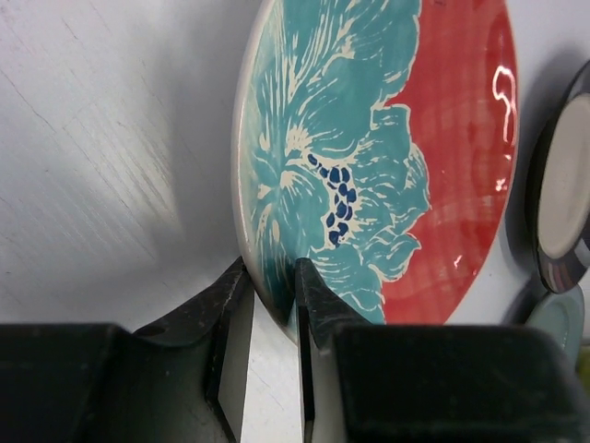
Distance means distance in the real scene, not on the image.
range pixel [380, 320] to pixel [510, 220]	7.4 inches.
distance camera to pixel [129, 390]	1.4 inches.
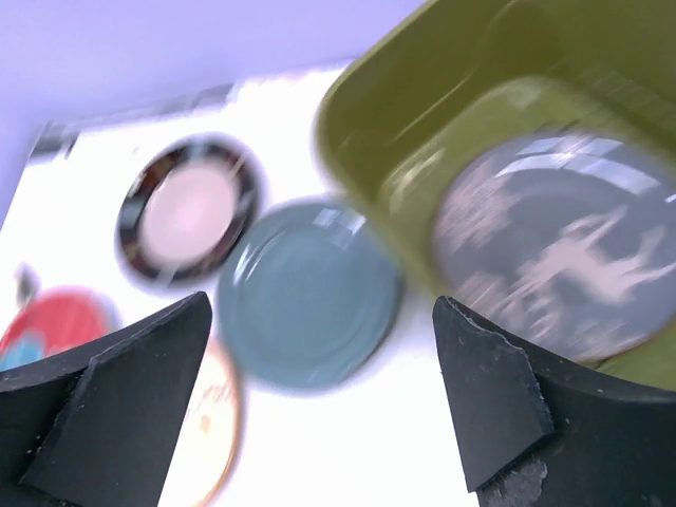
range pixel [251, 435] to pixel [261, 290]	6.2 inches.
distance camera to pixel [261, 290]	19.0 inches.
